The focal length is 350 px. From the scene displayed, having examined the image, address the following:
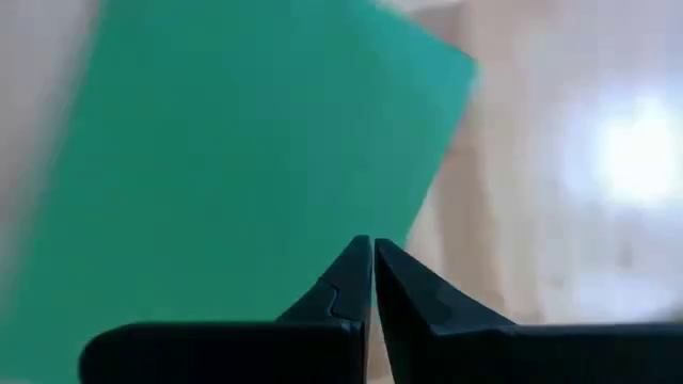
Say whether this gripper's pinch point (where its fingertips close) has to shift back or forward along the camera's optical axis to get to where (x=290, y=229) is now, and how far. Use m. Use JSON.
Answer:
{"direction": "forward", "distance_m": 0.129}

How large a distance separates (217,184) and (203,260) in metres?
0.05

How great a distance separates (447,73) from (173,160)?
195 millimetres

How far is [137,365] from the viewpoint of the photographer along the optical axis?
0.112 feet

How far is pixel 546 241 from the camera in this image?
294mm

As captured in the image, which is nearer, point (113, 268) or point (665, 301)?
point (113, 268)

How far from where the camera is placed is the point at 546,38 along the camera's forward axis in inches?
10.29

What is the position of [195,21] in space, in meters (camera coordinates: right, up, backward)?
(-0.087, 0.102, -0.204)

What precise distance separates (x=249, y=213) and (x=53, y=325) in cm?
13.9

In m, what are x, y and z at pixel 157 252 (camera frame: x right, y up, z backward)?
(-0.120, -0.038, -0.222)

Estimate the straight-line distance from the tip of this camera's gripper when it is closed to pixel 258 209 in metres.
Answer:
0.14

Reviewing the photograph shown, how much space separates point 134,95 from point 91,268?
11.1 cm

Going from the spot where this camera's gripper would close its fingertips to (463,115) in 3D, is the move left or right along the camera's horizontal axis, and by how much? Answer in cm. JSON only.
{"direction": "right", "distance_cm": 8.0}

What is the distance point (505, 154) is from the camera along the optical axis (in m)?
0.27

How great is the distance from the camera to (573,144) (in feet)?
0.93

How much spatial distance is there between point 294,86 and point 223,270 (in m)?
0.13

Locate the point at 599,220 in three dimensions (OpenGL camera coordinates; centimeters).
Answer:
(22.8, -2.4, -30.4)

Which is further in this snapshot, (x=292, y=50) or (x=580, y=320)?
(x=580, y=320)

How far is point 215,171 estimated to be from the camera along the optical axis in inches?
8.72

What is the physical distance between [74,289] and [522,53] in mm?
349

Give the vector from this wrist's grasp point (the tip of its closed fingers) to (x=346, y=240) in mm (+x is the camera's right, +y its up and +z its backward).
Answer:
(-8, -15, -139)

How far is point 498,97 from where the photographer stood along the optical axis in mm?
260

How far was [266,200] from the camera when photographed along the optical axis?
9.12 inches

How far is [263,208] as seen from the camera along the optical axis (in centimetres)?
23.2
